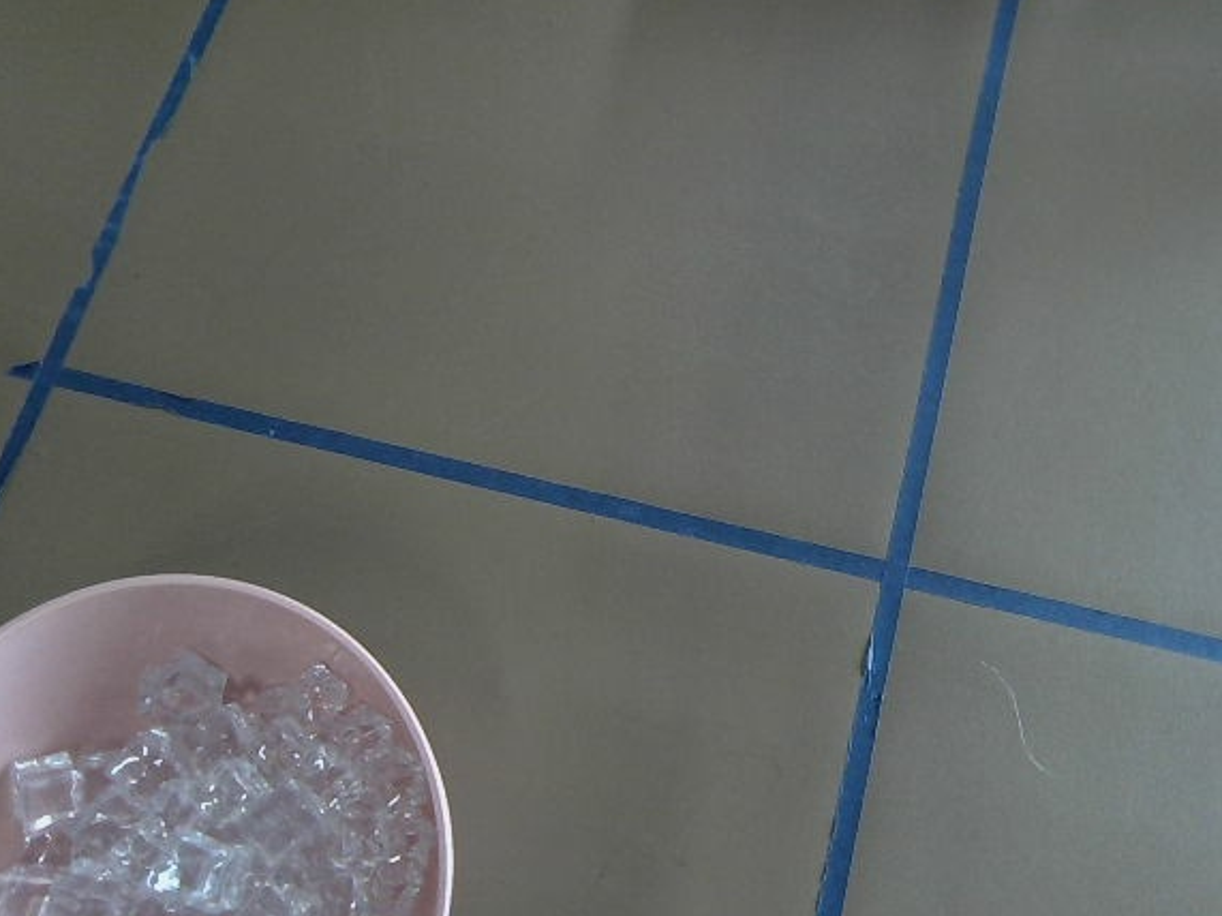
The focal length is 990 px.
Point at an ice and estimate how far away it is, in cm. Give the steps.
Location: (46, 784)
Edge pixels: (41, 756), (54, 823)
Apparent size = sqrt((54 - 41)^2 + (823 - 756)^2) = 68 px
Physical size ≈ 2.5 cm
Distance = focal length * physical size / apparent size = 990 * 2.5 / 68 = 36.4 cm
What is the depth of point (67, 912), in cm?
35.6
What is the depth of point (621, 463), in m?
0.448
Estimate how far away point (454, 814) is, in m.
0.407
